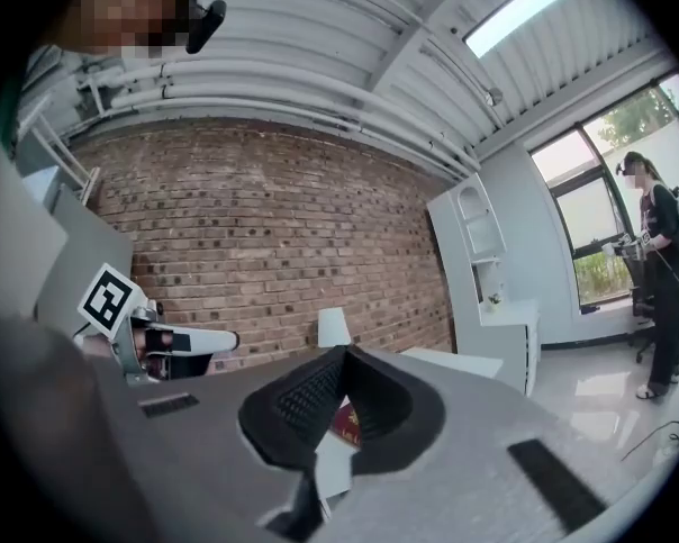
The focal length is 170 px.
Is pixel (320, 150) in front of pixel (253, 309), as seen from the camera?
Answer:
No.
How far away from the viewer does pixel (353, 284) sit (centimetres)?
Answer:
~102.1 cm.
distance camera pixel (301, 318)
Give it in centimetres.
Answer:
~86.2 cm.
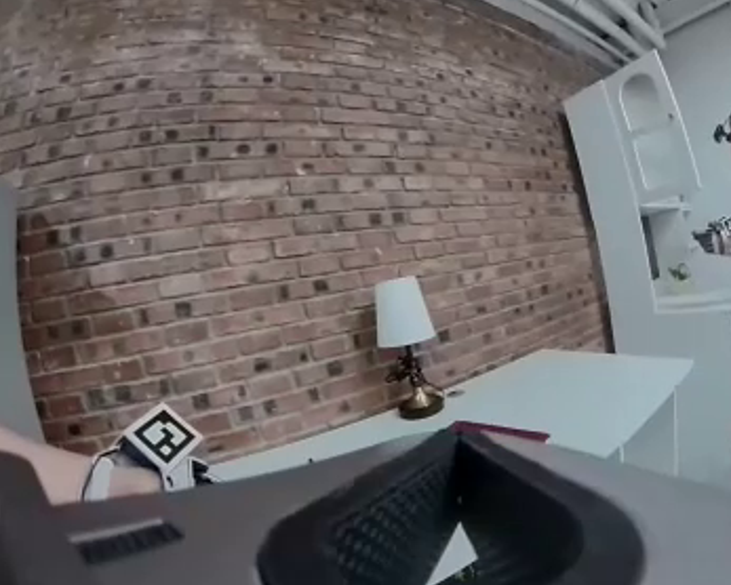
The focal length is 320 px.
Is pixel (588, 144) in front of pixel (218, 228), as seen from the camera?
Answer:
No.
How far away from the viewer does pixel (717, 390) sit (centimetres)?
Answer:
~75.9 cm.
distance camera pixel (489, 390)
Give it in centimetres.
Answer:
~87.5 cm.
